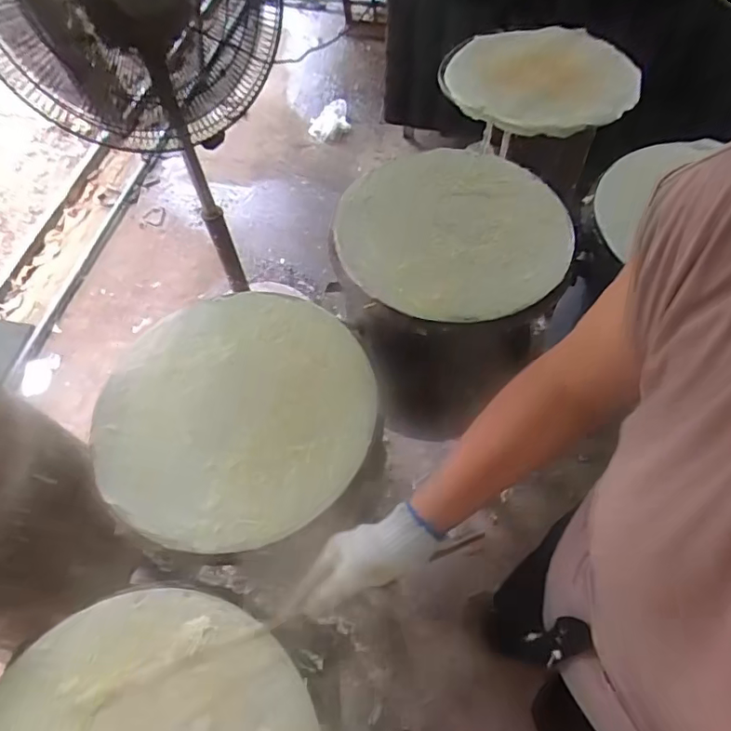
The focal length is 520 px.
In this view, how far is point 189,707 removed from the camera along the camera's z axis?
543 millimetres

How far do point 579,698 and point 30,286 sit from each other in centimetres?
225.2

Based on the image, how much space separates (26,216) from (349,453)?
7.759 ft

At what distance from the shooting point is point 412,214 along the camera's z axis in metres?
0.89

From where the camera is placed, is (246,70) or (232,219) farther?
(232,219)

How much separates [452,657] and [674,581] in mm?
1155

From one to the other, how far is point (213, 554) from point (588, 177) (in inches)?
42.32

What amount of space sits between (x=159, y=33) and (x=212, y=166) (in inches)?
66.82

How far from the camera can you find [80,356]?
179.5 cm

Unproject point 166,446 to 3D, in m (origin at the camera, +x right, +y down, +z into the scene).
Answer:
(-0.270, 0.110, 0.705)

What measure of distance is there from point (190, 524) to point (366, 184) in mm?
643

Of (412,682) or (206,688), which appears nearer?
(206,688)

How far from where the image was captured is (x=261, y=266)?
199.3cm

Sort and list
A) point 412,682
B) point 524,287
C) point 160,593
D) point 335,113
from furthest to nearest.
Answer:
point 335,113, point 412,682, point 524,287, point 160,593

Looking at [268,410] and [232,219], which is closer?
[268,410]

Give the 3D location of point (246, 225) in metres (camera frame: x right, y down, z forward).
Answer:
(-0.478, -0.564, 2.099)

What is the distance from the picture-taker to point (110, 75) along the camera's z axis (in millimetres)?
1027

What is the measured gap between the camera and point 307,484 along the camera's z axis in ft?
2.22

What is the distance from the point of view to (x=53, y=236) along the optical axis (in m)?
2.18

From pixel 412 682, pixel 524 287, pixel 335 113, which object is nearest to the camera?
pixel 524 287

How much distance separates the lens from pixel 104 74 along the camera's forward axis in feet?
3.38

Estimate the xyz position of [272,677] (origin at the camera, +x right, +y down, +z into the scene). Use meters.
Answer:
(-0.099, 0.330, 0.551)

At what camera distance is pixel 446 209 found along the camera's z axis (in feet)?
2.95
